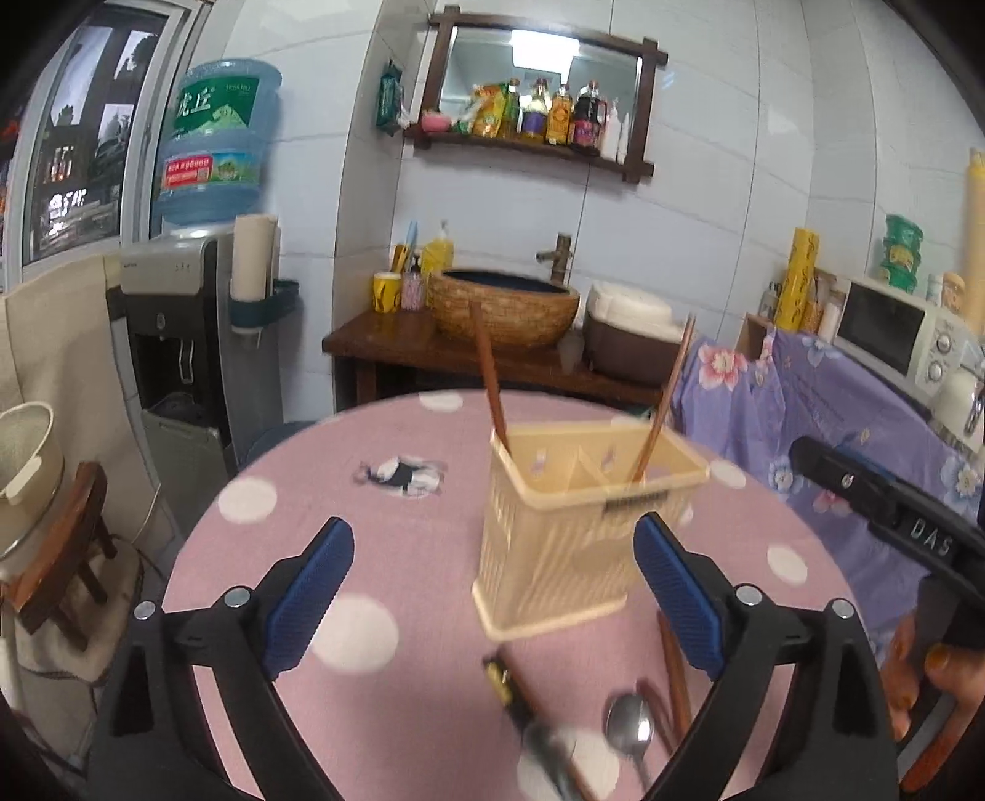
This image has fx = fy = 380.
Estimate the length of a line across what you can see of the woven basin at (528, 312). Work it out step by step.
Physical span ~ 34.4 cm
Opposite edges: (428, 294), (571, 323)
Span in the image = sqrt((571 - 428)**2 + (323 - 294)**2) = 146 px
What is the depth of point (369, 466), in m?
0.425
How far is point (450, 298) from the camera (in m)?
0.809
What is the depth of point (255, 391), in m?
0.800
